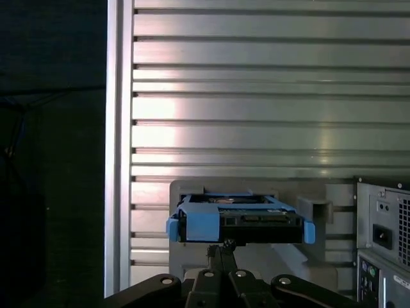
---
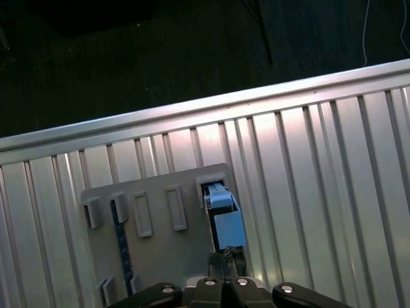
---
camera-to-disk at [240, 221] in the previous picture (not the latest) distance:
20 cm
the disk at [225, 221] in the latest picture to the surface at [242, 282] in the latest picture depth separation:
8 cm
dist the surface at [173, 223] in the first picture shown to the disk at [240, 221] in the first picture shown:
5 cm
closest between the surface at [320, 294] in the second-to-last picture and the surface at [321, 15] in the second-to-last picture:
The surface at [320, 294] in the second-to-last picture
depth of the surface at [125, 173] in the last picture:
35 cm
